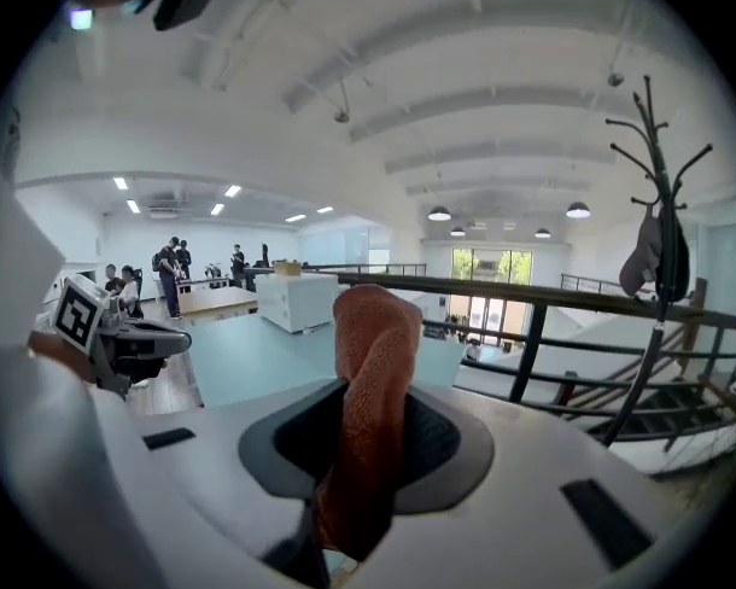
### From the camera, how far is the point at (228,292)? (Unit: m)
1.842

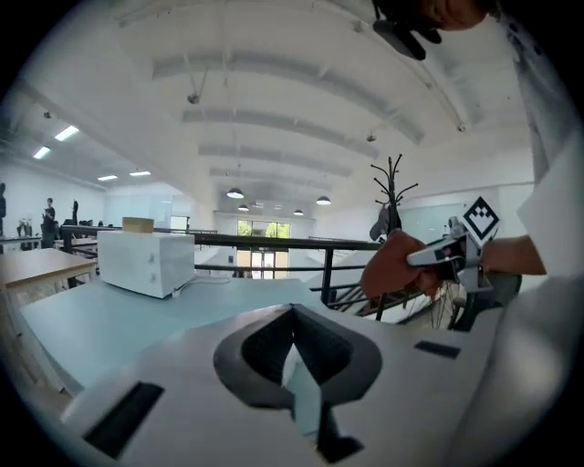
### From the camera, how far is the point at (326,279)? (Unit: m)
1.126

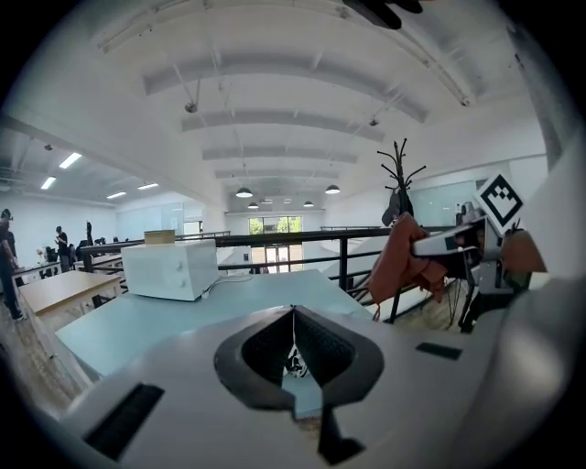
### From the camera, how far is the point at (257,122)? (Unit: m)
2.779

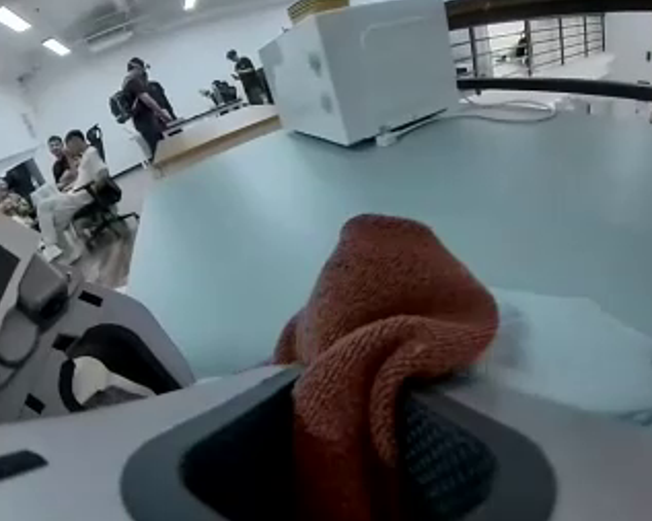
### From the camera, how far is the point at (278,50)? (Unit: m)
0.602

